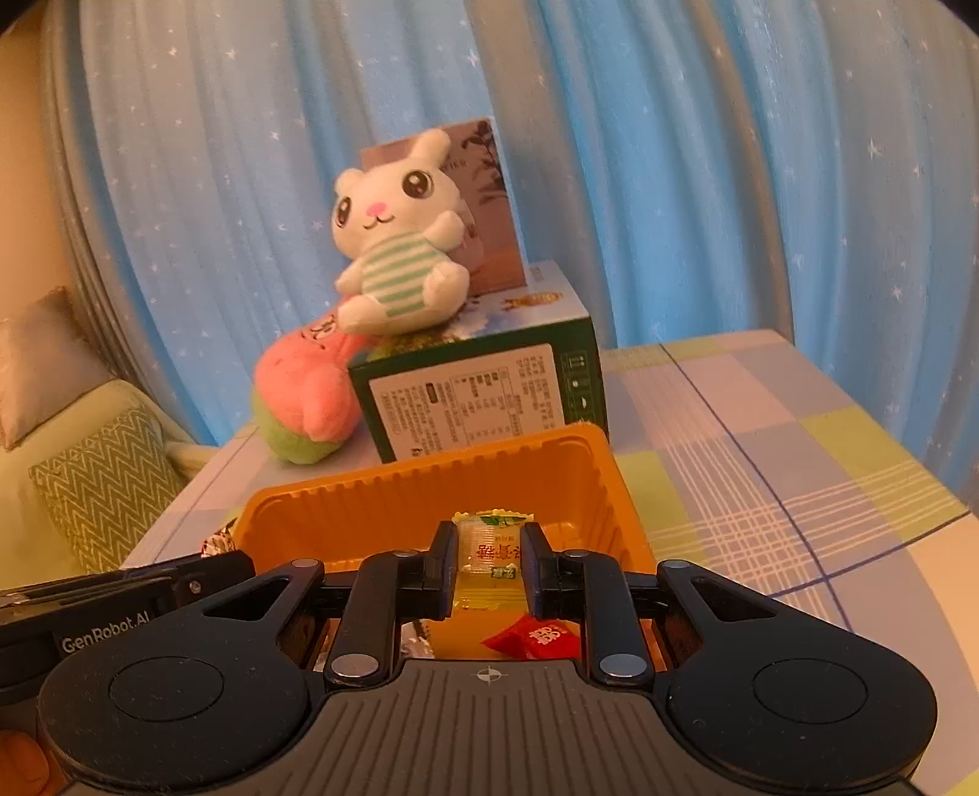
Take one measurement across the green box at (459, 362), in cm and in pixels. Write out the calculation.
True size ≈ 19.9 cm
Opposite edges: (351, 376), (596, 345)
Size in the image = √((596 − 351)² + (376 − 345)²) = 247 px
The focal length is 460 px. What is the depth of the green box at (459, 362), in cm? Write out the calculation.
Depth = focal length × true size ÷ size in the image = 460 × 19.9 ÷ 247 = 37.1 cm
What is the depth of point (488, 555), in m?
0.13
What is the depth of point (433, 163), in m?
0.36
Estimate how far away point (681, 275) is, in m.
0.62
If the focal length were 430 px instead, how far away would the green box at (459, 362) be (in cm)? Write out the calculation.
Depth = focal length × true size ÷ size in the image = 430 × 19.9 ÷ 247 = 34.6 cm
